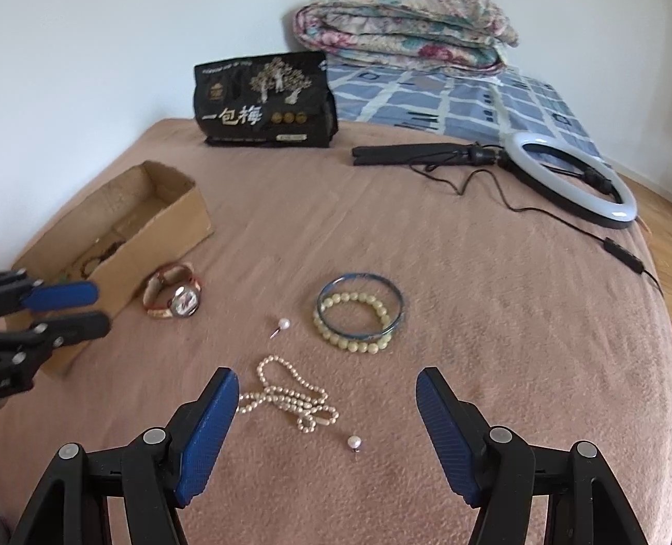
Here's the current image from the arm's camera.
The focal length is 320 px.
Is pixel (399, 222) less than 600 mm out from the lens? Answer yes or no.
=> yes
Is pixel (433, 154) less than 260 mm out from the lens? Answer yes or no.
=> no
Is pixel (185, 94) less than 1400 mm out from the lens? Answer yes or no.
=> yes
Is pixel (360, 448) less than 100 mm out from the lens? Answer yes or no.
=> no
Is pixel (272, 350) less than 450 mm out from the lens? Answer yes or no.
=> yes
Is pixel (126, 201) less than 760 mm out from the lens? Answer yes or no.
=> yes
